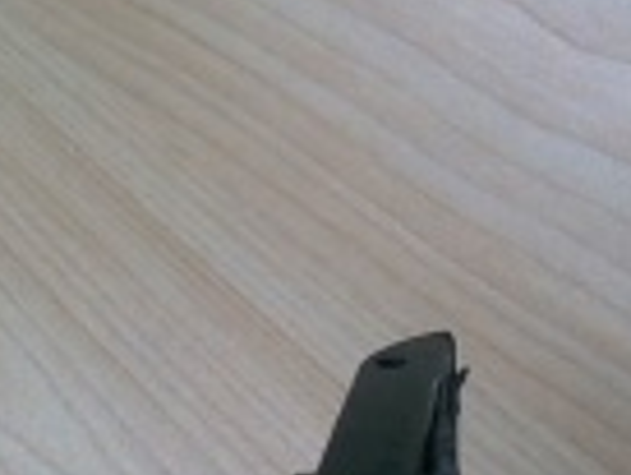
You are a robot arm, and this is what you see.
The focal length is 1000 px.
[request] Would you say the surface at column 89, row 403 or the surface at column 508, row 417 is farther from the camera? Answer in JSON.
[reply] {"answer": "surface at column 89, row 403"}
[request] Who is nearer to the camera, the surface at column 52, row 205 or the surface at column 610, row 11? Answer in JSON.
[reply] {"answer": "surface at column 610, row 11"}
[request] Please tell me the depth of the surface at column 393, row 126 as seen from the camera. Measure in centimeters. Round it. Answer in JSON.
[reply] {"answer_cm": 18}
